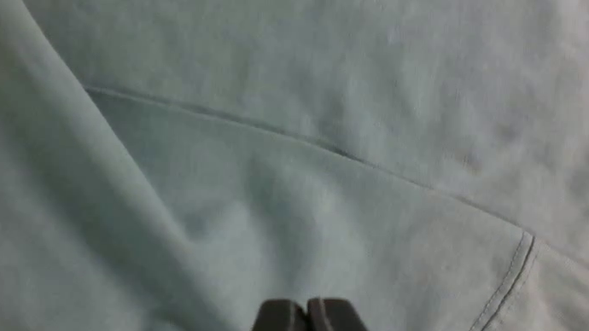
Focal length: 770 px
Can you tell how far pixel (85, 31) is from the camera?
~27.8 cm
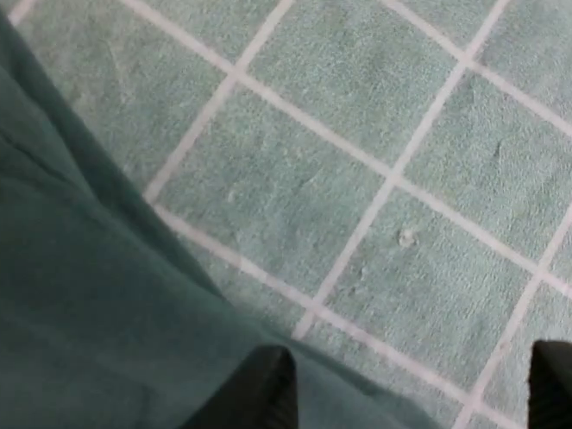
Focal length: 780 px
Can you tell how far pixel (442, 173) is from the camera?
~19.1 cm
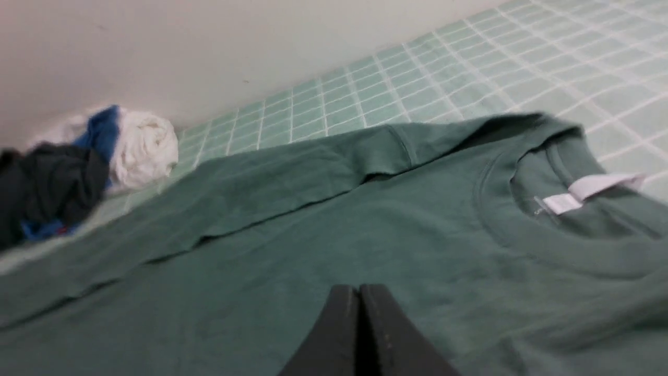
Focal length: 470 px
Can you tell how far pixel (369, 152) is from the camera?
~46.0 cm
